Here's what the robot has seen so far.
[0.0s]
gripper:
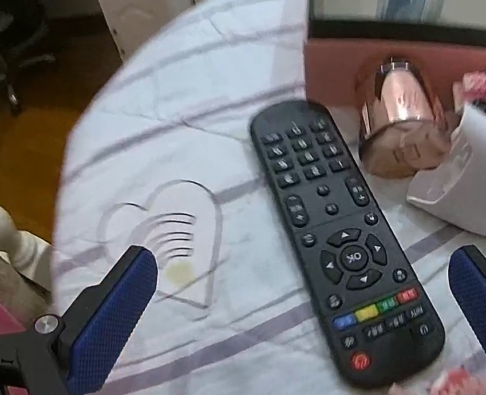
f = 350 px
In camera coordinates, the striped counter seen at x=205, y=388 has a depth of one hundred twenty-nine millimetres.
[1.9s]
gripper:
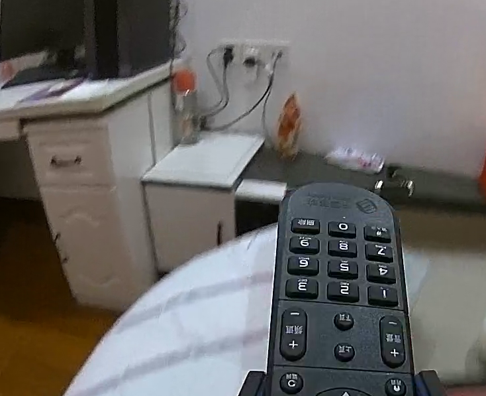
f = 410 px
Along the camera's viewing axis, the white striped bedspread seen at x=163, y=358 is two hundred eighty-seven millimetres out.
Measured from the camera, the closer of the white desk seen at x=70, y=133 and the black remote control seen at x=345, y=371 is the black remote control.
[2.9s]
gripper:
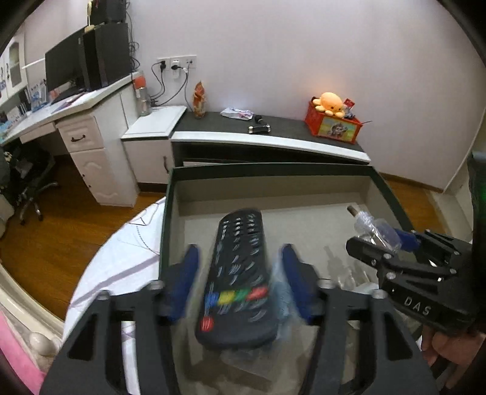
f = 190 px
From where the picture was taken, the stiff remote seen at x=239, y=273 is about one hundred thirty-one millimetres away.
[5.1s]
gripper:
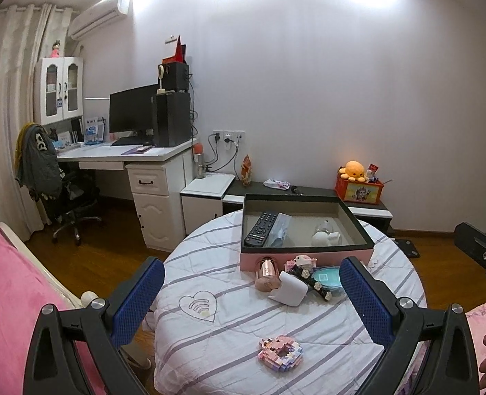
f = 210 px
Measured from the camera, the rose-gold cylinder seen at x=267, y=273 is three hundred forty-five millimetres away.
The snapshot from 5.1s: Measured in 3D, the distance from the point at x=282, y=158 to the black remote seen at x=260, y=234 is one thousand one hundred seventy-six millimetres.
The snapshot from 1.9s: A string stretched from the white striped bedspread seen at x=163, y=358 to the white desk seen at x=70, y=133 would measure nine hundred thirty millimetres.
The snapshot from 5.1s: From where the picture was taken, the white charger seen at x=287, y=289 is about three hundred seventeen millimetres away.
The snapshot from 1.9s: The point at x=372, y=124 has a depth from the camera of one thousand three hundred seventy-three millimetres.
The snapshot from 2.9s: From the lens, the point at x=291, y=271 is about ninety-five millimetres away.
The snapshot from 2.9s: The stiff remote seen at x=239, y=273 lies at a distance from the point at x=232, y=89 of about one thousand one hundred sixty-four millimetres.
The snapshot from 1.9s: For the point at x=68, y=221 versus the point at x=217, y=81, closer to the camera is the point at x=68, y=221.
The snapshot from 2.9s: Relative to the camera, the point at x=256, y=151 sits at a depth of nine hundred fifty-four millimetres.
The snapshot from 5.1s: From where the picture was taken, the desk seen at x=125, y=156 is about one thousand one hundred ninety-six millimetres away.
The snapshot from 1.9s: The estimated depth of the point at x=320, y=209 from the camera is one hundred forty-seven millimetres.
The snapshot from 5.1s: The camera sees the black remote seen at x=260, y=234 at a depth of four hundred eighty-eight millimetres.
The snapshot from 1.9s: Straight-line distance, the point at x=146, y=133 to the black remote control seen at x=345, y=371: one thousand two hundred twenty-nine millimetres.
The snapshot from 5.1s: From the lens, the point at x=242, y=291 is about three hundred fifty-one millimetres away.
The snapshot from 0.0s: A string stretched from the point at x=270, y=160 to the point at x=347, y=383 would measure one hundred eight millimetres.
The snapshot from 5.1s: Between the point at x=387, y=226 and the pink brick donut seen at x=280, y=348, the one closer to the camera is the pink brick donut seen at x=280, y=348.
